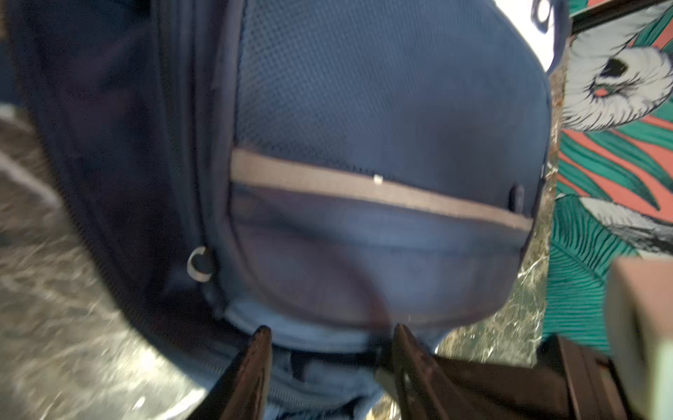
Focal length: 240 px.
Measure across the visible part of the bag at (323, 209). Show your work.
Physical size: about 28.7 cm
Opposite edges: (68, 209), (535, 209)
Size in pixels = 535 - 68 = 467 px
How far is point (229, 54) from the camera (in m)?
0.072
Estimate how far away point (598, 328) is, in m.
0.515
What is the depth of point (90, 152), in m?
0.106
